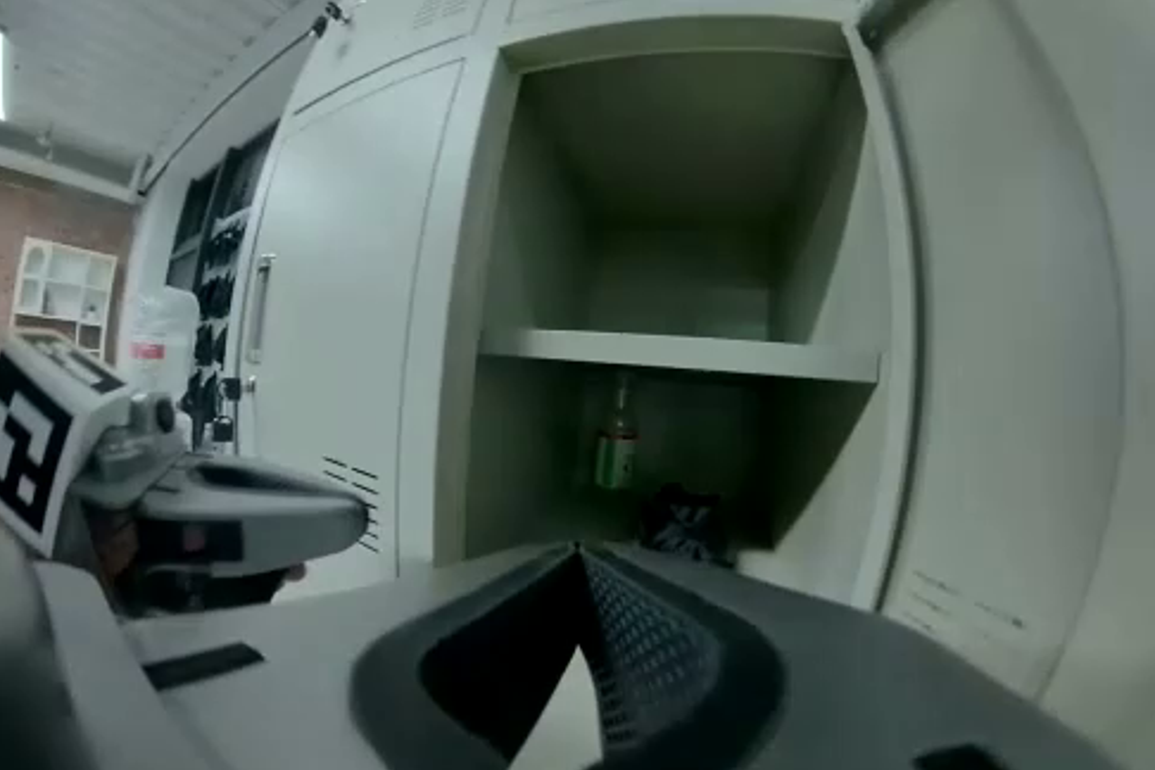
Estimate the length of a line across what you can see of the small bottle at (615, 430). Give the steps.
Actual span ≈ 13.7 cm
Endpoints: (615, 395), (615, 488)
Span in pixels = 488 − 395 = 93 px
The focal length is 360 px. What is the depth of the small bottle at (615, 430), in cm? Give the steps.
Depth = focal length × actual span ÷ span in pixels = 360 × 13.7 ÷ 93 = 53.0 cm
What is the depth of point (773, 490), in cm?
39.4
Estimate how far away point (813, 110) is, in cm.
23.9
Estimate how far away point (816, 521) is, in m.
0.249
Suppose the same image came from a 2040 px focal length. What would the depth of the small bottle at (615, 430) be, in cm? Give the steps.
Depth = focal length × actual span ÷ span in pixels = 2040 × 13.7 ÷ 93 = 300.5 cm
